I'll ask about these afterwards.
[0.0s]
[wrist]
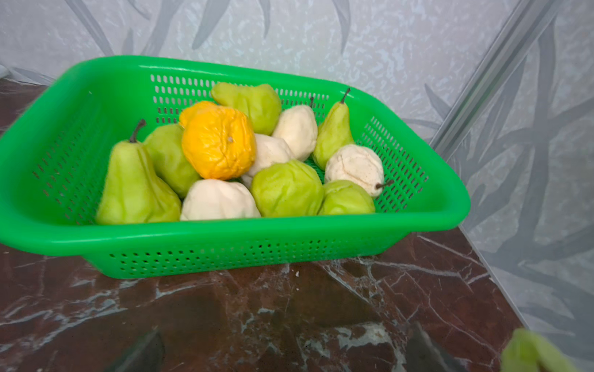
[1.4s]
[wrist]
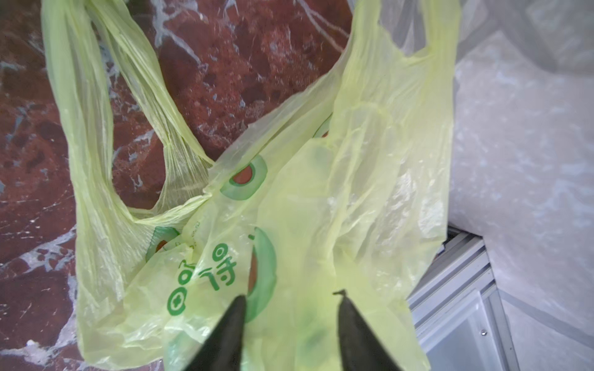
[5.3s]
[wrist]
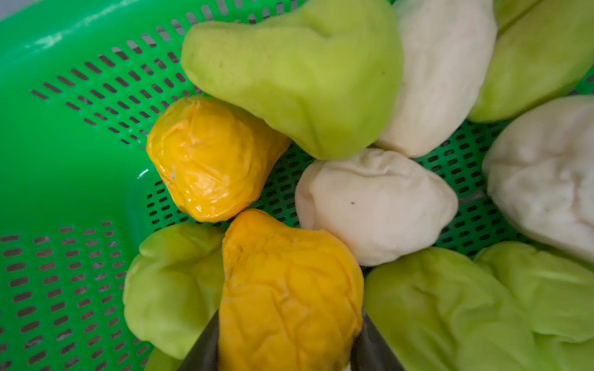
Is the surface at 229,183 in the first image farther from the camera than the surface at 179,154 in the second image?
yes
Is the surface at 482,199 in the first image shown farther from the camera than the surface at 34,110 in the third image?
yes
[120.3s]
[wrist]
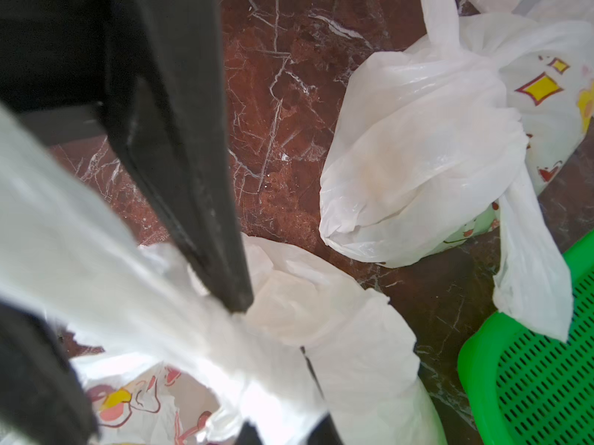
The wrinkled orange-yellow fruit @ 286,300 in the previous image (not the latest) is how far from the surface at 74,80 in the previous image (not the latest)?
approximately 12.8 cm
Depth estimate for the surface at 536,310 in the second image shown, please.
approximately 27.6 cm
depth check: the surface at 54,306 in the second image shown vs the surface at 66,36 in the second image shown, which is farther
the surface at 54,306 in the second image shown
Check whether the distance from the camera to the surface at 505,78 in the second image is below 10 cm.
no
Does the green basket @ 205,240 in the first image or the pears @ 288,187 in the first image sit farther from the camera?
the pears
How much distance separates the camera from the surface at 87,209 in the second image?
approximately 16.1 cm
